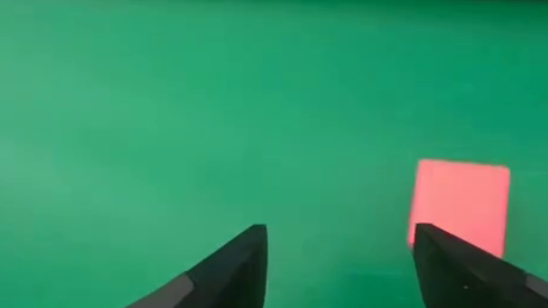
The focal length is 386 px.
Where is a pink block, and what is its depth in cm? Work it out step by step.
Pixel: (461, 202)
Edges: (413, 203), (506, 212)
Size in pixels = √((506 - 413)² + (212 - 203)²) = 93 px
Actual size ≈ 3.0 cm
Depth = focal length · actual size / size in pixels = 386 · 3.0 / 93 = 12.5 cm
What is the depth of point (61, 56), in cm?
26.0
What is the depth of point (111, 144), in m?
0.23
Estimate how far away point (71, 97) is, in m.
0.25
